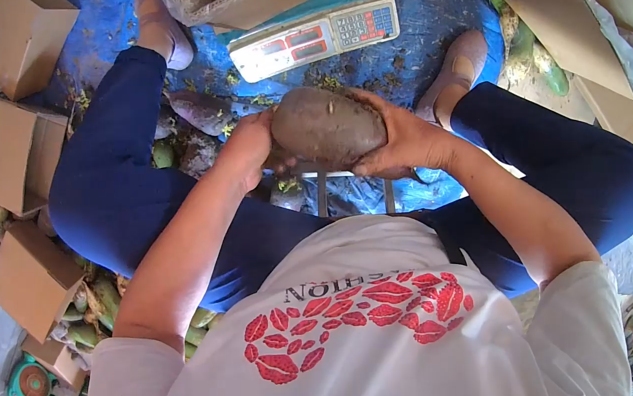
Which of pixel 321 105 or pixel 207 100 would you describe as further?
pixel 207 100

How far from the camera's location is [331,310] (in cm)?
22.7

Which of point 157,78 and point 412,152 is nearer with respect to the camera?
point 412,152

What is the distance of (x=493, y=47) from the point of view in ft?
1.731

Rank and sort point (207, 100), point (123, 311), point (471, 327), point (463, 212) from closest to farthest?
point (471, 327) → point (123, 311) → point (463, 212) → point (207, 100)

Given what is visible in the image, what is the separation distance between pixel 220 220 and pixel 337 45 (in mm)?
407

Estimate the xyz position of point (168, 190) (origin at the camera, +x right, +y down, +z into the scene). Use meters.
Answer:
(-0.163, -0.009, 0.310)

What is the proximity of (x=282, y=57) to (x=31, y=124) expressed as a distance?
1.867 ft

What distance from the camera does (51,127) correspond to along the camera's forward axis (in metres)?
0.556

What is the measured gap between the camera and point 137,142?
0.349 metres

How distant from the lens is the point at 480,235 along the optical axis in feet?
1.207

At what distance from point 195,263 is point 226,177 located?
9.4 cm

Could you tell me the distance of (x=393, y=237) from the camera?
1.034 feet

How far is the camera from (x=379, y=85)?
59.1 cm

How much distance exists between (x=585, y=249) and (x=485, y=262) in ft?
0.455

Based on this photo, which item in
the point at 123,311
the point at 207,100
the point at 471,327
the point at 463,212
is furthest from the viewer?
the point at 207,100

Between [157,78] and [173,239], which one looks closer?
[173,239]

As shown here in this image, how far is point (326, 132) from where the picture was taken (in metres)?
0.307

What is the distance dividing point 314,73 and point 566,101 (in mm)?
654

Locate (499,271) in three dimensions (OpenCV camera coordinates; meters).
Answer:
(0.241, 0.095, 0.343)

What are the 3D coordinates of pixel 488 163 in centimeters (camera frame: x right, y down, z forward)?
(18.3, -3.5, 28.6)

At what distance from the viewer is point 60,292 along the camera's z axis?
563 millimetres

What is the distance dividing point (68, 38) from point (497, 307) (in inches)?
37.37
